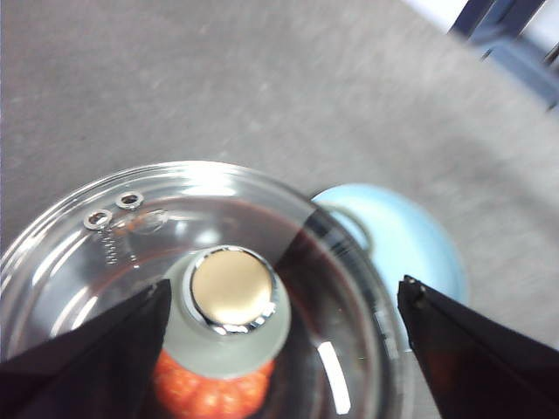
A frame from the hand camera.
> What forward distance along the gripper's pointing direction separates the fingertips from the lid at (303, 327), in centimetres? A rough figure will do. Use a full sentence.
The remaining forward travel before the fingers are even with the lid at (303, 327) is 13 centimetres.
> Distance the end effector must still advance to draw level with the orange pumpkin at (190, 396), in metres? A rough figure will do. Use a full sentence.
The forward distance from the fingertips along the approach axis to the orange pumpkin at (190, 396) is 0.04 metres.
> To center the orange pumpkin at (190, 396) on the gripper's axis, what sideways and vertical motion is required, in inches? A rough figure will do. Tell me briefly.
It's 2 inches to the left and 3 inches down.
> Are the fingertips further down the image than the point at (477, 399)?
No.
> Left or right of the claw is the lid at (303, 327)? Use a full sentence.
From the hand's current position, the lid at (303, 327) is to the right.
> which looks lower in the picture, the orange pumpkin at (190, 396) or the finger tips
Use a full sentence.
In the picture, the orange pumpkin at (190, 396) appears lower than the finger tips.
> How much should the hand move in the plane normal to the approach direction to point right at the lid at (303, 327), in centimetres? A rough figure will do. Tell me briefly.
You'd move 1 centimetre to the right and 12 centimetres down.
